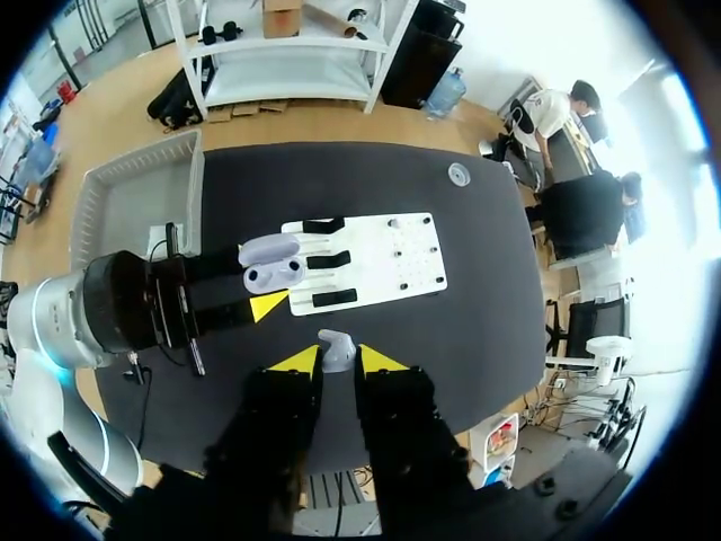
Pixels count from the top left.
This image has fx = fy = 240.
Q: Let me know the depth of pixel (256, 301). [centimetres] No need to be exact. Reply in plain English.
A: Relative to the camera, pixel (256, 301) sits at a depth of 18 cm.
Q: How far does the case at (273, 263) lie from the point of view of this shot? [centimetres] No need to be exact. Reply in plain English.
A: The camera is separated from the case at (273, 263) by 18 cm.
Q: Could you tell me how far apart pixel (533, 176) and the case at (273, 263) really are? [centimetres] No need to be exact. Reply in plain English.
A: Pixel (533, 176) and the case at (273, 263) are 193 cm apart.
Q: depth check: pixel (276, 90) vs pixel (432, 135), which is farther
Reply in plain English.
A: Of pixel (276, 90) and pixel (432, 135), the one farther from the camera is pixel (432, 135).
